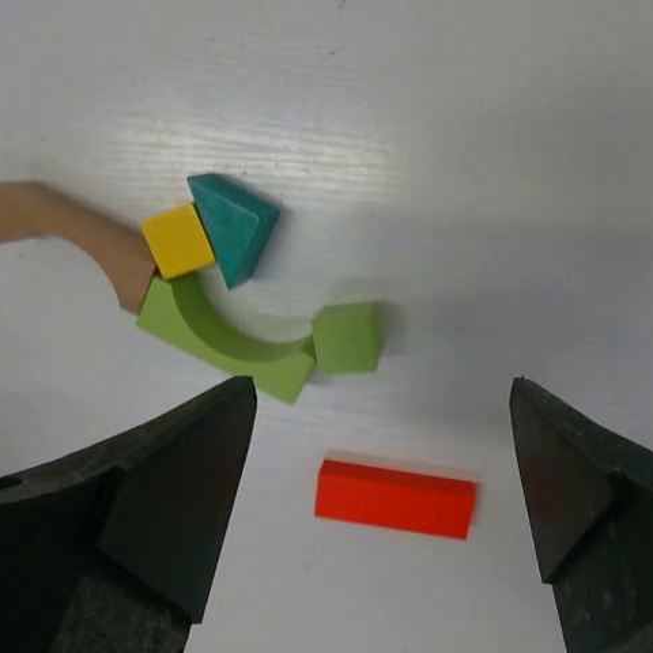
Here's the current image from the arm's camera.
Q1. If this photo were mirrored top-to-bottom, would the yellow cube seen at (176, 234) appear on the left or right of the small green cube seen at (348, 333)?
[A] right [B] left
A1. B

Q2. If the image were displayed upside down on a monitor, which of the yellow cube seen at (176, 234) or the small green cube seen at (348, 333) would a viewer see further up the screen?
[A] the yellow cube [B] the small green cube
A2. B

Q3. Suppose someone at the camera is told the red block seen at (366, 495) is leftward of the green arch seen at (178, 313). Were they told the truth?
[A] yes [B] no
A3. B

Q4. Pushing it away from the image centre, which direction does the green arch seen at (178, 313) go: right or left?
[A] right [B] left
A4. B

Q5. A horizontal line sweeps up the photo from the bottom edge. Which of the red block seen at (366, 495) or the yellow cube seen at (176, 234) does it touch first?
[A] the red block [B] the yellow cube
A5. A

